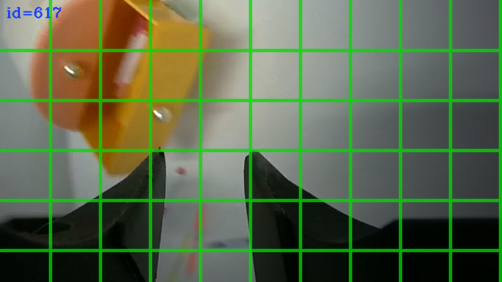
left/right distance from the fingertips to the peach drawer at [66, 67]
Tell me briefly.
0.178 metres to the left to line up with the peach drawer at [66, 67].
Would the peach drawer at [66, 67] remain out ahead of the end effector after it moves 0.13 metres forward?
Yes.
